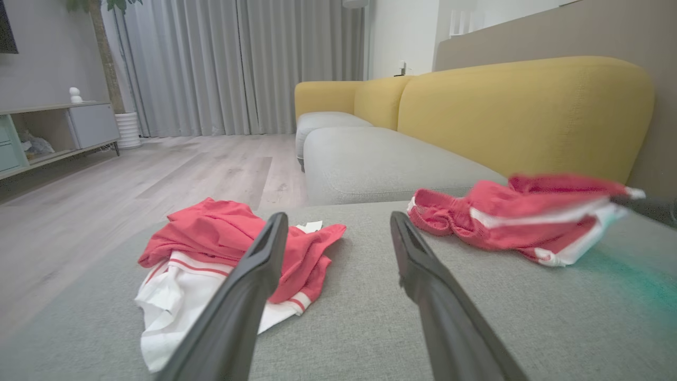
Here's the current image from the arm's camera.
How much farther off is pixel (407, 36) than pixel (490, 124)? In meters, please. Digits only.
1.25
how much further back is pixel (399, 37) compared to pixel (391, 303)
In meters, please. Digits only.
2.06
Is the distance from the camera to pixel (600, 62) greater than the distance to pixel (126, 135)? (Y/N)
N.
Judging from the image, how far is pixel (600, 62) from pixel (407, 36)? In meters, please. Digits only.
1.84
